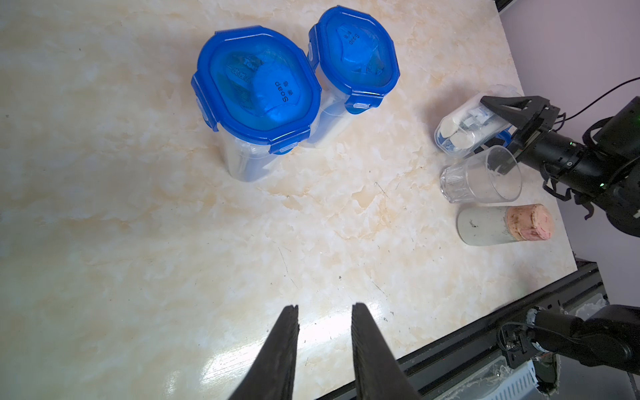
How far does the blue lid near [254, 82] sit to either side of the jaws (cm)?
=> 5 centimetres left.
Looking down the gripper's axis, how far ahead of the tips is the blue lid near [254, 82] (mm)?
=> 107 millimetres.
